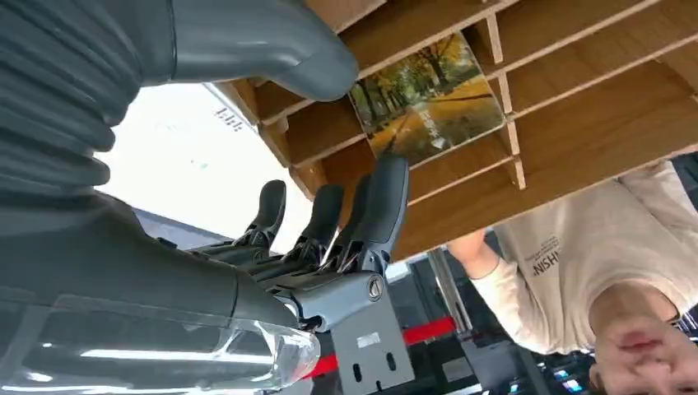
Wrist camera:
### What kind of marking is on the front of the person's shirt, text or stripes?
Text

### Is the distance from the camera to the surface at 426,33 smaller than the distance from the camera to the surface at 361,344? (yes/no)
Yes

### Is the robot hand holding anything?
No, the robot hand does not appear to be holding anything.

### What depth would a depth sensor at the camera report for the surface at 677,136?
7.2 inches

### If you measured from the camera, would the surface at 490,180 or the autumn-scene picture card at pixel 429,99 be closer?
The autumn-scene picture card at pixel 429,99

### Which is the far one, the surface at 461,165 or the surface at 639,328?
The surface at 639,328

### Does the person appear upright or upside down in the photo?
Upside down

